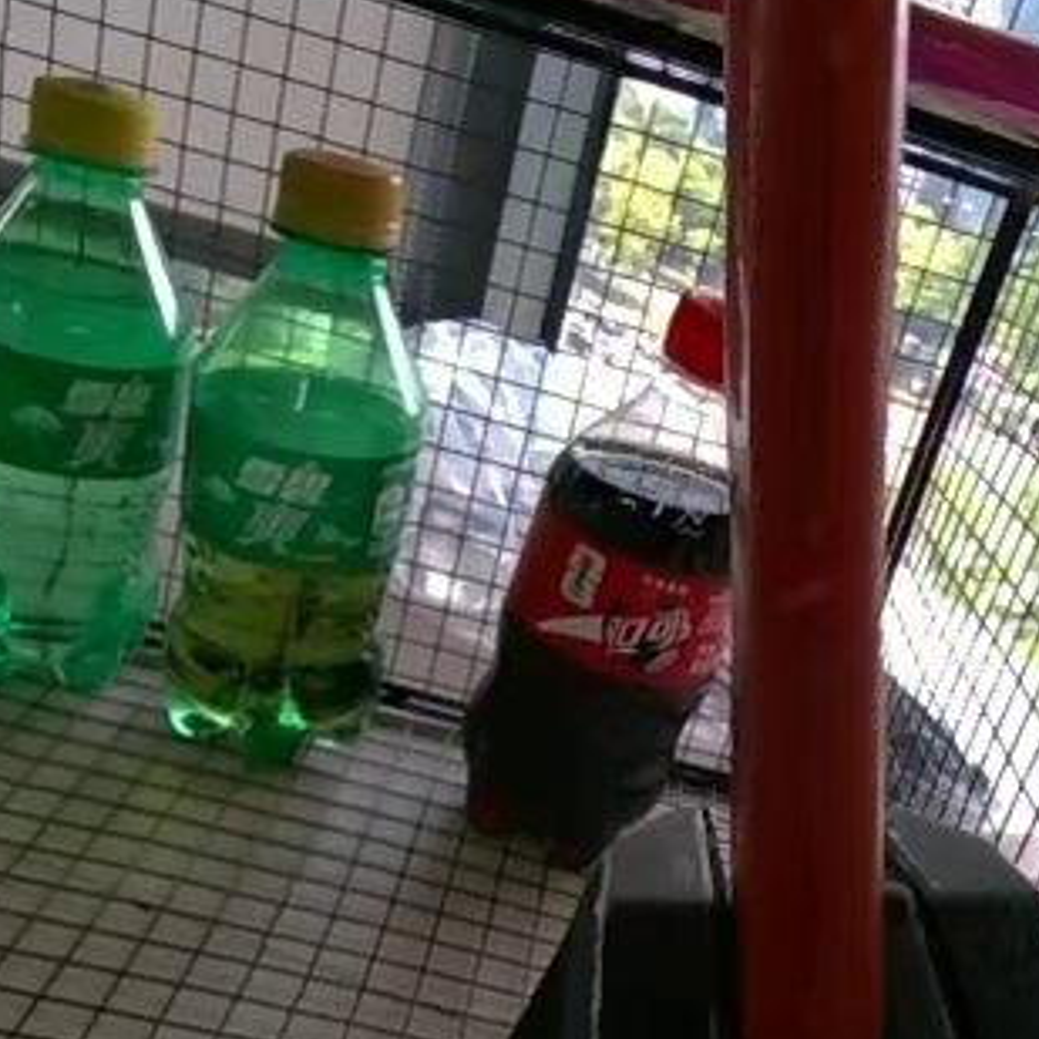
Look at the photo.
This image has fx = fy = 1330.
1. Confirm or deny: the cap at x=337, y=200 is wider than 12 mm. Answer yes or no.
yes
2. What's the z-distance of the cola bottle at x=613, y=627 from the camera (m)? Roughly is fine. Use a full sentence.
The depth of the cola bottle at x=613, y=627 is 0.32 m.
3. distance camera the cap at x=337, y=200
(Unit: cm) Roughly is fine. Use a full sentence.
The z-distance from the camera to the cap at x=337, y=200 is 30 cm.
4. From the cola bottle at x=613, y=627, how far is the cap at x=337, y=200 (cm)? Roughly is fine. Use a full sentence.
Taking depth into account, the cola bottle at x=613, y=627 and the cap at x=337, y=200 are 12 cm apart.
